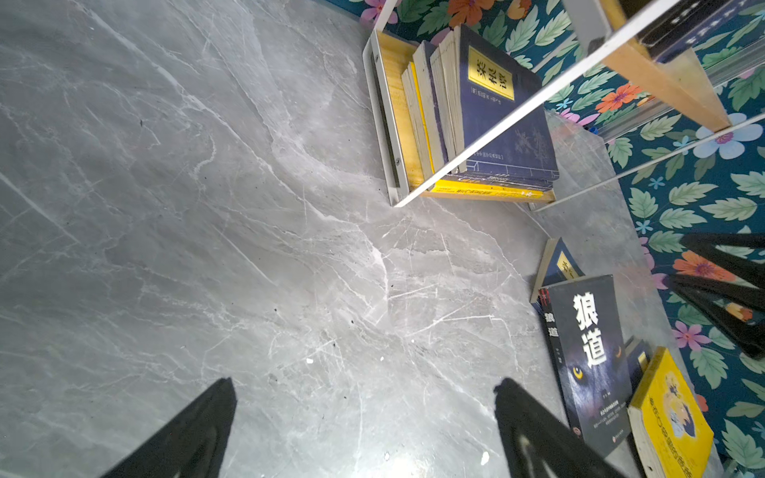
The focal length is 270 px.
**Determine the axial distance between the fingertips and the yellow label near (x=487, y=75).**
27.1 centimeters.

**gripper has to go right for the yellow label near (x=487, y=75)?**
Yes.

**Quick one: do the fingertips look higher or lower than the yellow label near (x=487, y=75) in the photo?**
Lower.

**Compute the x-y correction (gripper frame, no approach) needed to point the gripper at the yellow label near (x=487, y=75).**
Right 13.5 centimeters, up 11.0 centimeters.

